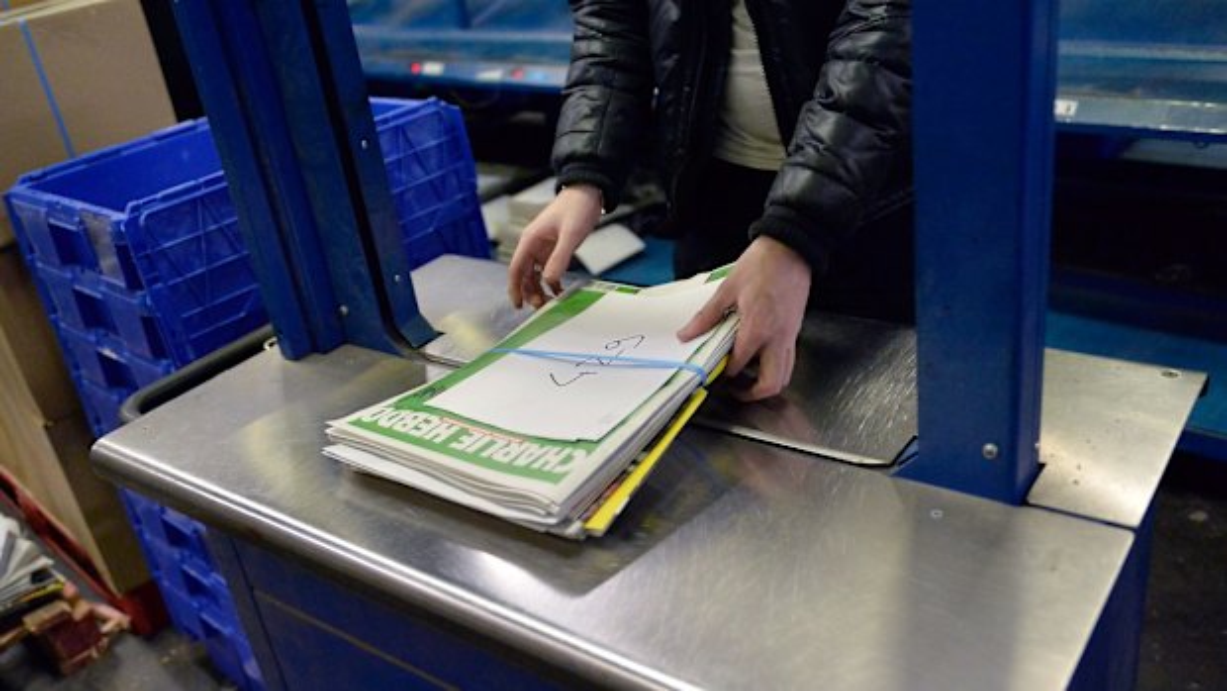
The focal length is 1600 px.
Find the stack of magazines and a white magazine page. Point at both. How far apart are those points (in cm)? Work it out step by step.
Stack of magazines: at (551, 408), depth ≈ 135.4 cm
White magazine page: at (588, 375), depth ≈ 139.4 cm
Offset in the image plane ≈ 4.2 cm
Depth offset = 139.4 − 135.4 = 4.0 cm
Total distance = √(offset in the image plane² + depth offset²) = √(4.2² + 4.0²) = 5.8 cm
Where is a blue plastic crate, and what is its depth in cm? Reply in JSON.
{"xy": [188, 234], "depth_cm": 188.6}
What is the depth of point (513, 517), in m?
1.272
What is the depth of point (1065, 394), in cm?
135.4
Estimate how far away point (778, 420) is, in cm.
139.9
